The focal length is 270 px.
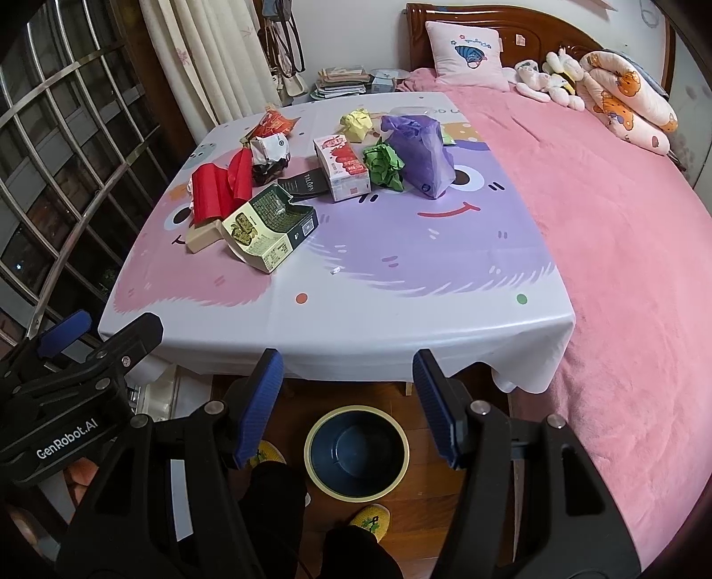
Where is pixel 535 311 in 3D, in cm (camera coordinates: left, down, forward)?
(-22.2, 3.4, 27.4)

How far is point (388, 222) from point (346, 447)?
0.69 metres

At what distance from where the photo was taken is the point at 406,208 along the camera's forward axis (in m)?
0.39

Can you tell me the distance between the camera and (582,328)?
1.321 feet

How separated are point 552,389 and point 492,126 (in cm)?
88.3

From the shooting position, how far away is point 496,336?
277mm

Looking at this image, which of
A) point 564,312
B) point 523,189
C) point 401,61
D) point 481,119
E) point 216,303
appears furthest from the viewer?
point 401,61

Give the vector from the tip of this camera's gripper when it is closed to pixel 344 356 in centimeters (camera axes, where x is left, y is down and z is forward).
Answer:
(0.6, 4.5, 17.3)

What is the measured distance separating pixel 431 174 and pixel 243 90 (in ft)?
3.08

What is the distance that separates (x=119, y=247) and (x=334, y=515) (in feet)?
3.77

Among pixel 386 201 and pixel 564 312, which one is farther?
pixel 386 201

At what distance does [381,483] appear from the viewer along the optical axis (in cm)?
62.1

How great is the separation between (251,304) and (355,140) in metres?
0.39

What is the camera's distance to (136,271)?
414 mm

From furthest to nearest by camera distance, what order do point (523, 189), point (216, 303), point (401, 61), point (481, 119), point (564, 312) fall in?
point (401, 61), point (481, 119), point (523, 189), point (216, 303), point (564, 312)

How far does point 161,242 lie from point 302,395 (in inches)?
29.53

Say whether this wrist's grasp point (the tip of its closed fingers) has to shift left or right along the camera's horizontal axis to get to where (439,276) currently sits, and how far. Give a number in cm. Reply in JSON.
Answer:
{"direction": "right", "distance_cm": 10.8}

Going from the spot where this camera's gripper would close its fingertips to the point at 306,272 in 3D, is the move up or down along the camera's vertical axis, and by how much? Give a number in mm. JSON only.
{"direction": "up", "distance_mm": 49}

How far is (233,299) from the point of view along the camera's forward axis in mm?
345

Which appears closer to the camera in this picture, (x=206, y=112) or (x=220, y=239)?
(x=220, y=239)

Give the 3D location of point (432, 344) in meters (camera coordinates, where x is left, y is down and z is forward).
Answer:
(-0.091, 0.066, 0.286)

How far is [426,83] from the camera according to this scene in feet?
3.60

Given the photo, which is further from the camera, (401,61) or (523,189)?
(401,61)

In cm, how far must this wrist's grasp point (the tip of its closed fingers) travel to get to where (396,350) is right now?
17.5

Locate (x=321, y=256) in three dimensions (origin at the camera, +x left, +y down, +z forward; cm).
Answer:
(3.5, -3.5, 36.2)

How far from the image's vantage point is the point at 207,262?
0.39m

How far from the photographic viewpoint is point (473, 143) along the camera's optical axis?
472 mm
